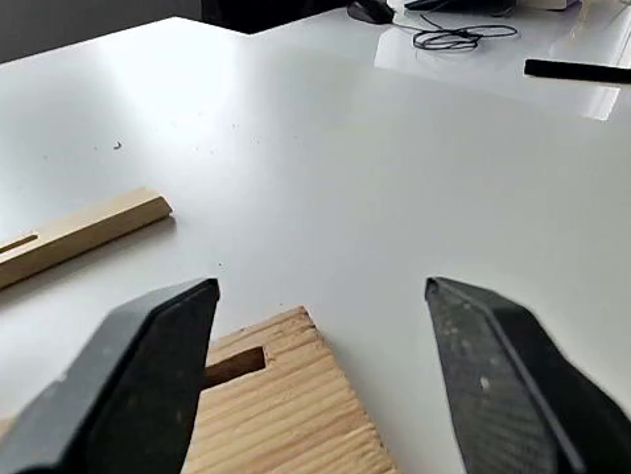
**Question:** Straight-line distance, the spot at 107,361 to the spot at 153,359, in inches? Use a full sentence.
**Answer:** The spot at 153,359 lies at a distance from the spot at 107,361 of about 0.3 inches.

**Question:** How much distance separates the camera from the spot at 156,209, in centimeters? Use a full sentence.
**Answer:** The depth of the spot at 156,209 is 34.8 centimeters.

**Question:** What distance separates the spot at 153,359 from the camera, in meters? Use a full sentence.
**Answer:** The depth of the spot at 153,359 is 0.069 meters.

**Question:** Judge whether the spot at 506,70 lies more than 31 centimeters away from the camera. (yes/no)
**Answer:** Yes.

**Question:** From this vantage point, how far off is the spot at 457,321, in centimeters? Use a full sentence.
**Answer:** The spot at 457,321 appears at a camera distance of 8.2 centimeters.

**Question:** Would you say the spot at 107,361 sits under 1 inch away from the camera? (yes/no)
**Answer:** No.

